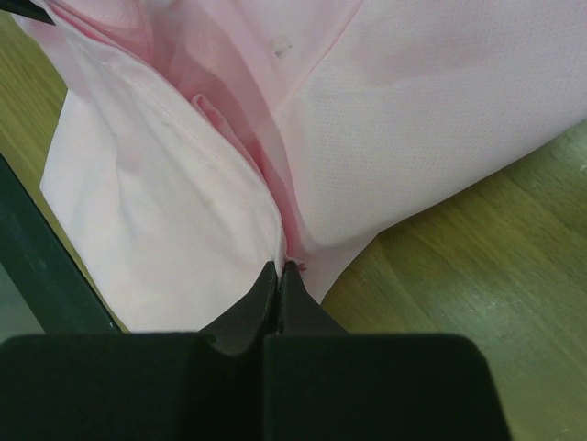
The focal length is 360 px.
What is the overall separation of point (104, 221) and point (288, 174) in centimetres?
17.3

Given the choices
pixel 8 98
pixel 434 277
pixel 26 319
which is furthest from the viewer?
pixel 26 319

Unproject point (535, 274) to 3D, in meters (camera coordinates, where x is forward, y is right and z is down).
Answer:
(0.147, 0.099, 0.021)

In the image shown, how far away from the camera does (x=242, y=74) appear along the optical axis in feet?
0.583

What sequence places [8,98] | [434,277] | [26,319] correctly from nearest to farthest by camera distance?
[434,277]
[8,98]
[26,319]

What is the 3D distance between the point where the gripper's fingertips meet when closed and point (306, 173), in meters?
0.046

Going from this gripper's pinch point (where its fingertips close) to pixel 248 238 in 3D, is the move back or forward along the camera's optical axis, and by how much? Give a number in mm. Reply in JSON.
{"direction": "forward", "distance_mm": 40}

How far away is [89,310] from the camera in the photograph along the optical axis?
349 millimetres

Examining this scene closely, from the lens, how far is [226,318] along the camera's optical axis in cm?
8.9

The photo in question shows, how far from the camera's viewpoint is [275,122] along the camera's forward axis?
173 mm

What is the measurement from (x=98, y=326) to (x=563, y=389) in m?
0.364

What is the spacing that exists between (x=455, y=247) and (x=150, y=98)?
15.9 centimetres

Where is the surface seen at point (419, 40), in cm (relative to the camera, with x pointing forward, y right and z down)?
(13.0, 4.5, -6.6)

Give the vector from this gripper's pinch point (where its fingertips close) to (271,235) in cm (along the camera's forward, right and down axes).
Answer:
(2.7, -0.6, -1.3)

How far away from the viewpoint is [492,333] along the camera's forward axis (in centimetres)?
16.2

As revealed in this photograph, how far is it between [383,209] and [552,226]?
0.066 m

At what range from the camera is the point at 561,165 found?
0.135 m

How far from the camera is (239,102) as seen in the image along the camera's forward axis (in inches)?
7.16

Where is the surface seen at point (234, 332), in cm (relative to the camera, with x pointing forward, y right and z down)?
(7.9, -1.4, 2.4)

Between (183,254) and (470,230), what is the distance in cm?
16.7

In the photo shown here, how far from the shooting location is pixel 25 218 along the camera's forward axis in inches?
14.54

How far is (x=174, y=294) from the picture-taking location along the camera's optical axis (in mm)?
247

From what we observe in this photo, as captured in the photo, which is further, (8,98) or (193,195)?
(8,98)

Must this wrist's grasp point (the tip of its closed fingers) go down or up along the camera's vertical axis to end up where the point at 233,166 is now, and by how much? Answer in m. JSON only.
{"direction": "up", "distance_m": 0.046}

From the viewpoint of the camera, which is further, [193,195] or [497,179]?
[193,195]

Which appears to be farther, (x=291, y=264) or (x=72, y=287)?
(x=72, y=287)

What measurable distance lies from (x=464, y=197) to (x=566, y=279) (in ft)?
0.166
